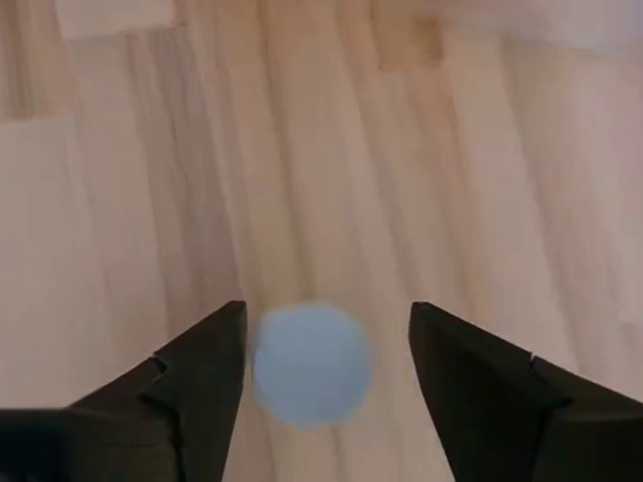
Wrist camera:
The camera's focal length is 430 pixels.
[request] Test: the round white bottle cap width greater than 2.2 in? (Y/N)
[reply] N
